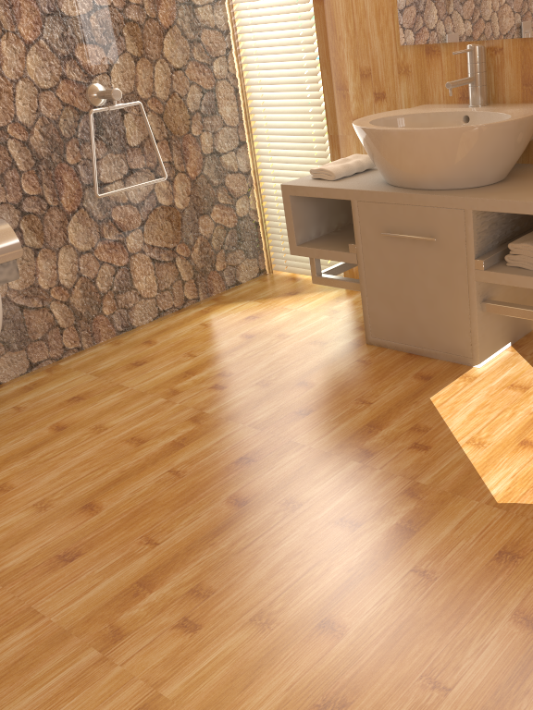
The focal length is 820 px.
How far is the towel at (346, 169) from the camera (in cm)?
302.8
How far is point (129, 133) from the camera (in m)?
2.991
